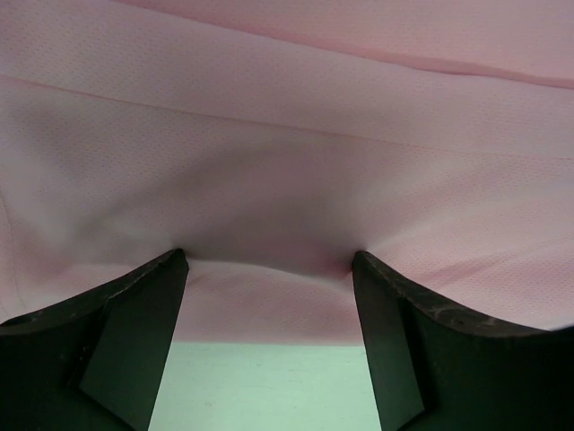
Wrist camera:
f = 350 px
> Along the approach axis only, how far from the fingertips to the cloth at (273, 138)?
approximately 1.5 cm
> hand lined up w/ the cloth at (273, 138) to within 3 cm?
no
